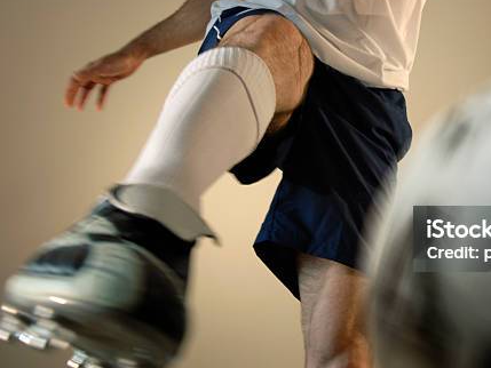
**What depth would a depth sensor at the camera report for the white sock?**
Approx. 227 cm

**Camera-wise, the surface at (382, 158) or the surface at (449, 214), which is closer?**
The surface at (449, 214)

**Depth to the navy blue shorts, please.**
Approx. 283 cm

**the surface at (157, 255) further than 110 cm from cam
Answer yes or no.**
Yes

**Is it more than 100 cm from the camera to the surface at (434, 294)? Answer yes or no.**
Yes

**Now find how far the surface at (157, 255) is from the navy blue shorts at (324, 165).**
Approx. 79 cm

